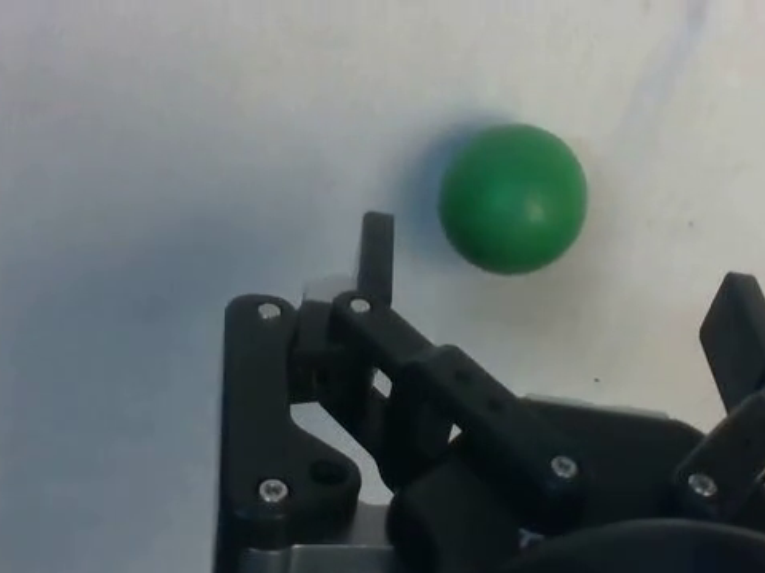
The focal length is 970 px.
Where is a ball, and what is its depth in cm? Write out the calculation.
Location: (515, 187)
Edges: (460, 252), (566, 146)
Size in pixels = √((566 - 460)² + (252 - 146)²) = 150 px
Physical size ≈ 4.2 cm
Depth = focal length · physical size / size in pixels = 970 · 4.2 / 150 = 27.2 cm
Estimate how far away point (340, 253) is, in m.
0.321
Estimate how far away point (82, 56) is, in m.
0.280
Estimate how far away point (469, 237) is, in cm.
27.5
